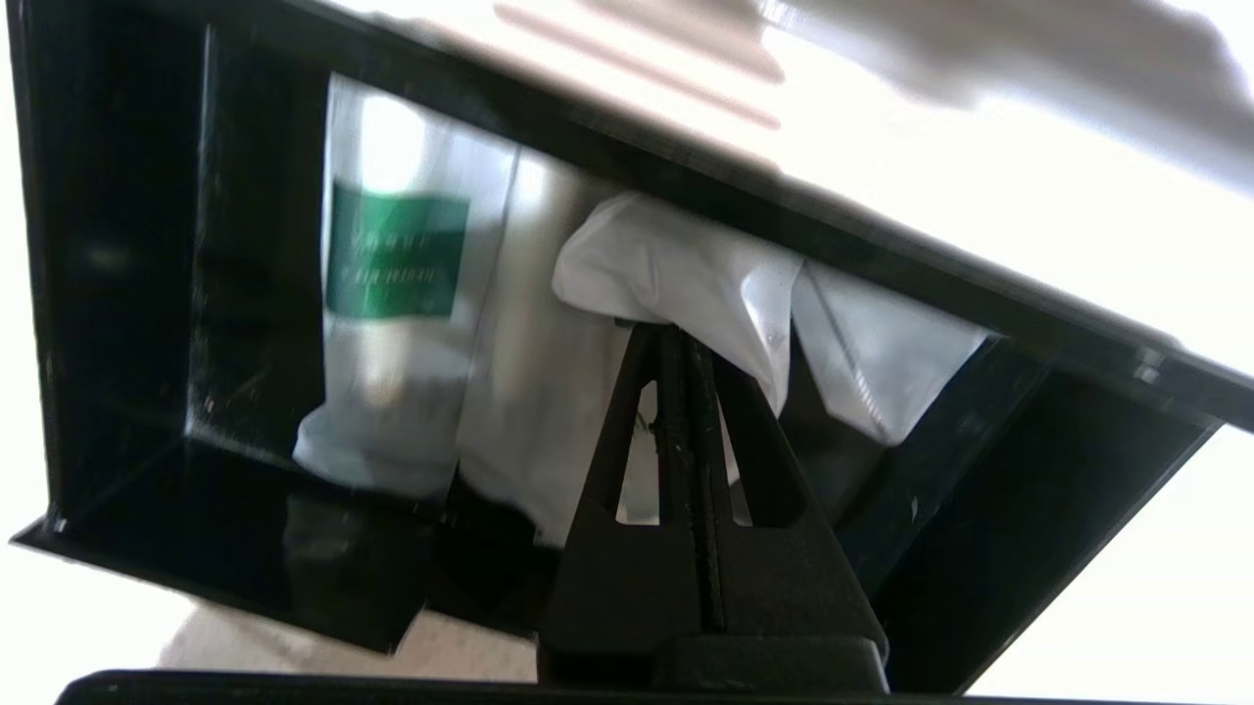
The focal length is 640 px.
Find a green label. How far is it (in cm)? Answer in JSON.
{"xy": [398, 233], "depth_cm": 12.6}
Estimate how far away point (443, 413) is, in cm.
15.3
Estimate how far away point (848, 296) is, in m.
0.117
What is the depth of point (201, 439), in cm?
16.8
